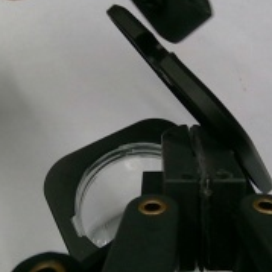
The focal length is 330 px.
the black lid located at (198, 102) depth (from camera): 9.5 centimetres
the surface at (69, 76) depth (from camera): 31.6 centimetres
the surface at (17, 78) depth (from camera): 31.7 centimetres
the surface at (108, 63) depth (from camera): 32.4 centimetres
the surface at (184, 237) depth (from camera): 7.8 centimetres
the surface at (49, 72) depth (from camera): 32.1 centimetres
